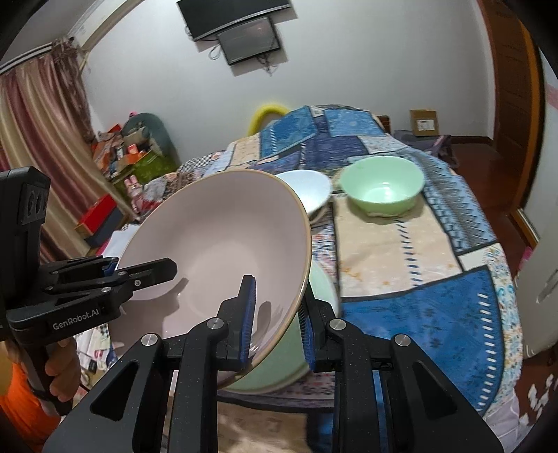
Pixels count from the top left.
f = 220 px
How far is it from the green bowl at <382, 188> over to pixel <116, 302> in cm? Roughly is fine. Reply in plain English.

The green bowl at <382, 188> and pixel <116, 302> sit about 41 cm from each other.

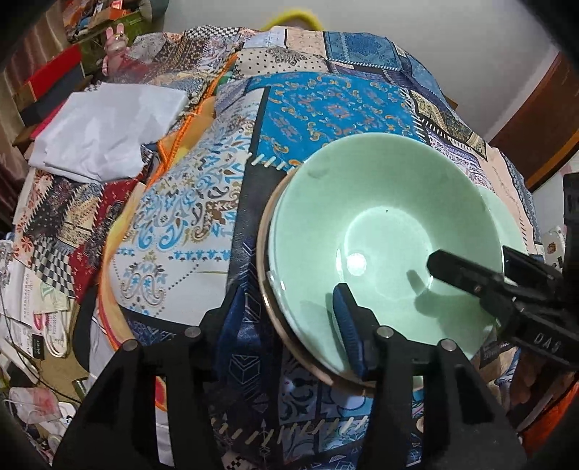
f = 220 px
How far is it from pixel <322, 417> over to the green bowl at <384, 231> in cm? Roughly is fine. Reply in plain English.

Pixel <322, 417> and the green bowl at <384, 231> sit about 14 cm from each other.

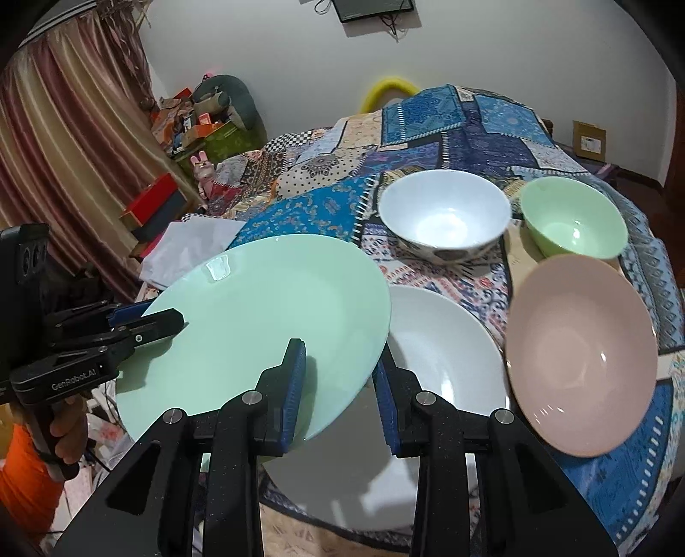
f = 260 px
How far is it from the white bowl at <445, 214> over to the white plate at <450, 342> in cm? Roughly is fine. Reply in plain English.

The white bowl at <445, 214> and the white plate at <450, 342> sit about 18 cm from each other.

